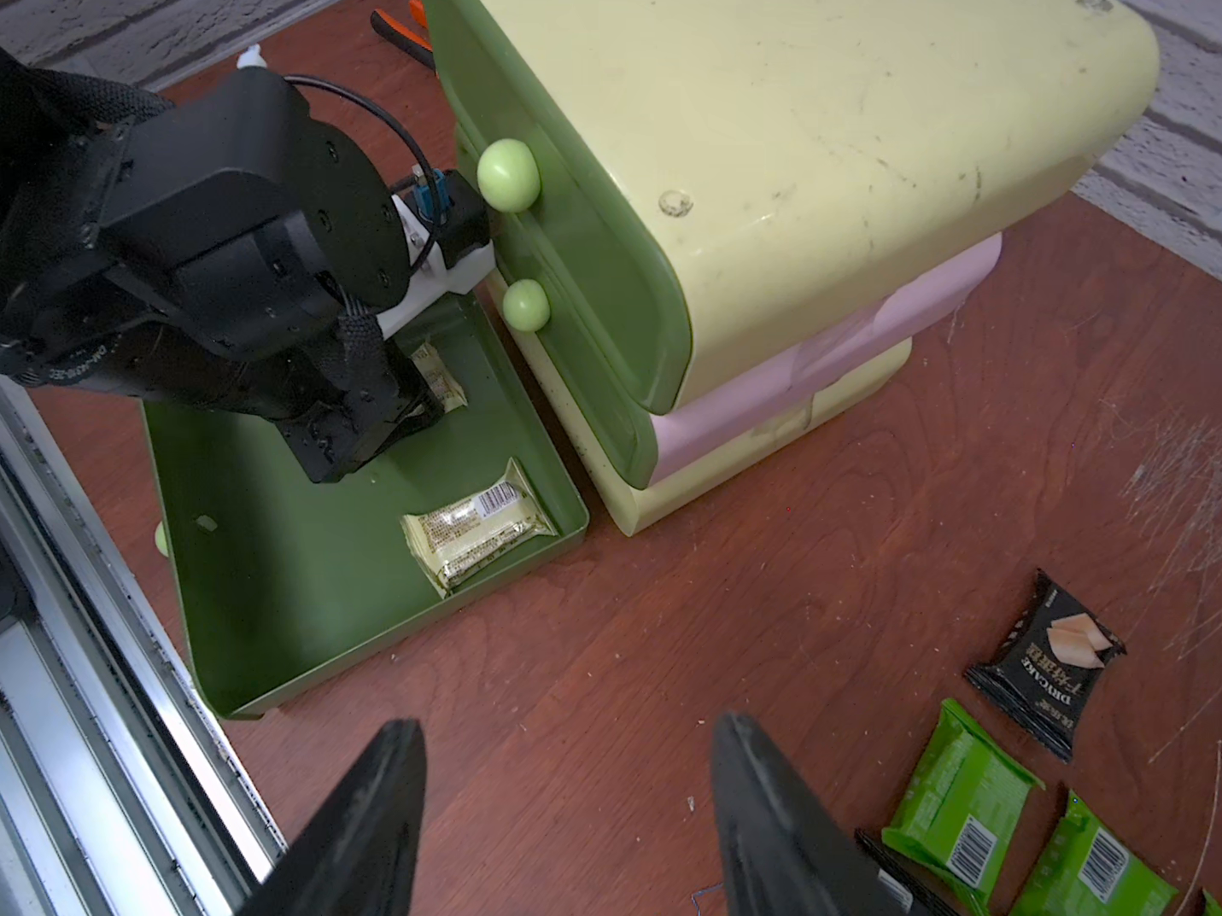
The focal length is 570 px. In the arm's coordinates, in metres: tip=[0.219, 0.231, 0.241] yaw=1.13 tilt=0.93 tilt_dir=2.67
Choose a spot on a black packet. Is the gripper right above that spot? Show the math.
Black packet: at (1040, 678)
Where the gripper would land: (559, 745)
Offset right in the picture ≈ 0.261 m
Offset up in the picture ≈ 0.031 m
Picture right, in the arm's axes = (cos(yaw), sin(yaw)) = (cos(1.13), sin(1.13)) = (0.427, 0.904)
Picture up, in the arm's axes = (-sin(yaw), cos(yaw)) = (-0.904, 0.427)
Move = offset right × picture right + offset up × picture up = 0.261 × (0.427, 0.904) + 0.031 × (-0.904, 0.427) = (0.083, 0.249) m
Goal = tip + move = (0.219, 0.231) + (0.083, 0.249) = (0.302, 0.480) m
Distance to move = √(0.083² + 0.249²) = 0.262 m
Lined up (within 0.02 m)? 0.262 ≥ 0.02, so no
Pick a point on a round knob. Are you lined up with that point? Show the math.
Round knob: at (511, 183)
Where the gripper would land: (559, 745)
Offset right in the picture ≈ -0.023 m
Offset up in the picture ≈ 0.167 m
Picture right, in the arm's axes = (cos(yaw), sin(yaw)) = (cos(1.13), sin(1.13)) = (0.427, 0.904)
Picture up, in the arm's axes = (-sin(yaw), cos(yaw)) = (-0.904, 0.427)
Move = offset right × picture right + offset up × picture up = -0.023 × (0.427, 0.904) + 0.167 × (-0.904, 0.427) = (-0.161, 0.051) m
Goal = tip + move = (0.219, 0.231) + (-0.161, 0.051) = (0.058, 0.282) m
Distance to move = √((-0.161)² + 0.051²) = 0.169 m
Lined up (within 0.02 m)? 0.169 ≥ 0.02, so no
